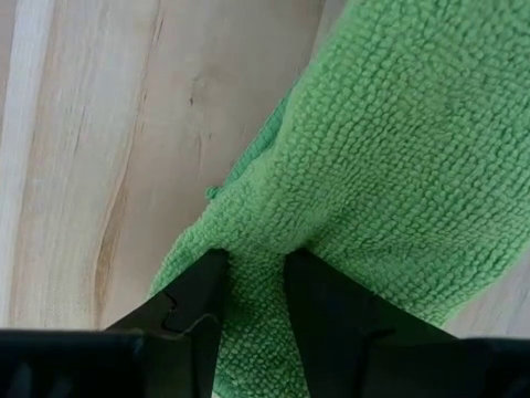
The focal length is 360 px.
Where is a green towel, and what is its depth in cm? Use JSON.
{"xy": [398, 166], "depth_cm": 8.2}
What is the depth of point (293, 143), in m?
0.08
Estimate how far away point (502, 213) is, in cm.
8.1
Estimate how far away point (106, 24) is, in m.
0.10
